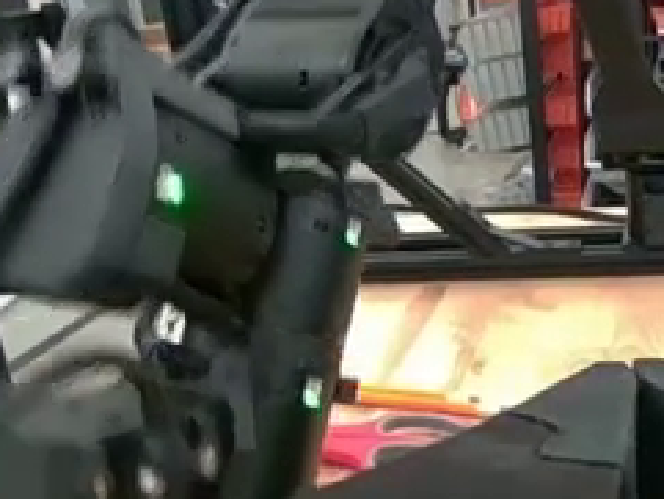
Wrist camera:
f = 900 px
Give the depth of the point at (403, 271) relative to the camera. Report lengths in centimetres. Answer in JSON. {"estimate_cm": 75.3}
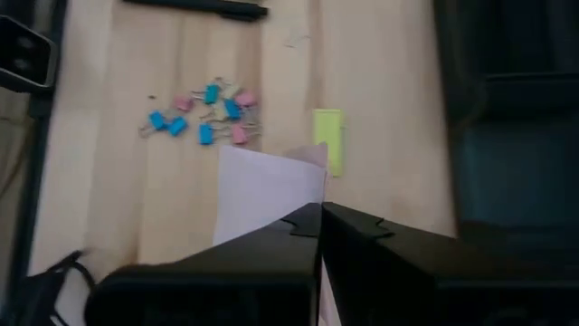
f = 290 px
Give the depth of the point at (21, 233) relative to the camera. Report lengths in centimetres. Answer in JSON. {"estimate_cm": 23.5}
